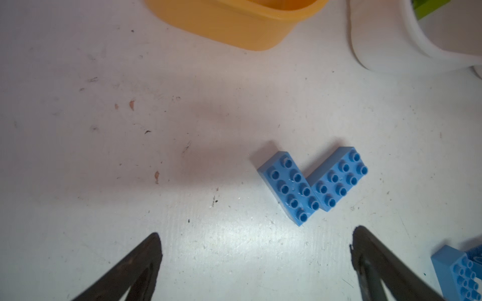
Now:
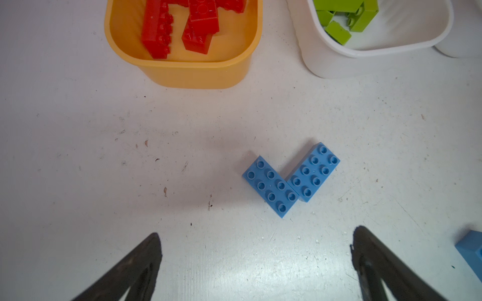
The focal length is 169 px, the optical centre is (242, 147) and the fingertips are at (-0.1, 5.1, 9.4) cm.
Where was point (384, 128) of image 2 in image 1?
[407, 140]
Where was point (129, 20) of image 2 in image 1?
out of view
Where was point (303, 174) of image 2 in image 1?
[331, 181]
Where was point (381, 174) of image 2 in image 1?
[393, 187]
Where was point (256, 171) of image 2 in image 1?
[281, 171]
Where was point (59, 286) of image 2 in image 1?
out of view
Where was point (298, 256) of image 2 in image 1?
[302, 262]
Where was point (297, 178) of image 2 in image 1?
[324, 185]
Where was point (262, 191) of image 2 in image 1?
[285, 195]
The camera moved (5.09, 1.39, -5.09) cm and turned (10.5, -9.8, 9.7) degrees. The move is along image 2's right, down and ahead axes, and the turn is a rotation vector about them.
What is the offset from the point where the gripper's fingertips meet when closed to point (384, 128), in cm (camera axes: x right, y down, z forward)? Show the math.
In image 1: (407, 140)
Lens distortion: small
Corrected for the turn = (407, 140) rotated by (-10.5, 9.8, -9.7) degrees = (472, 136)
Parallax in x = 472 - 384 = 88 px
Pixels from centre = 472 - 242 = 230 px
Depth = (focal length * move right - pixels from centre * move ahead) / parallax = (169 * 5.09 - 230 * (-5.09)) / 88 = (860.21 - (-1170.7)) / 88 = 2030.91 / 88 = 23.1 cm
Right of the camera = (x - centre x) * depth / focal length = (384 - 242) * 23.1 / 169 = 19.4 cm
Down from the camera = (y - centre y) * depth / focal length = (128 - 147) * 23.1 / 169 = -2.6 cm
Offset = (right, down, depth) - fingertips = (19.4, -2.6, 23.1) - (-0.1, 5.1, 9.4) = (19.5, -7.7, 13.7) cm
Between the fingers? no
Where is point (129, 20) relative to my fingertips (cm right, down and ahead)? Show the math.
In image 1: out of view, so can't triangulate
Depth ~ 20.2 cm
Right of the camera ~ -13.5 cm
Down from the camera ~ -14.2 cm
Offset = (right, down, depth) - fingertips = (-13.5, -14.2, 20.2) - (-0.1, 5.1, 9.4) = (-13.4, -19.3, 10.8) cm
Between the fingers? no
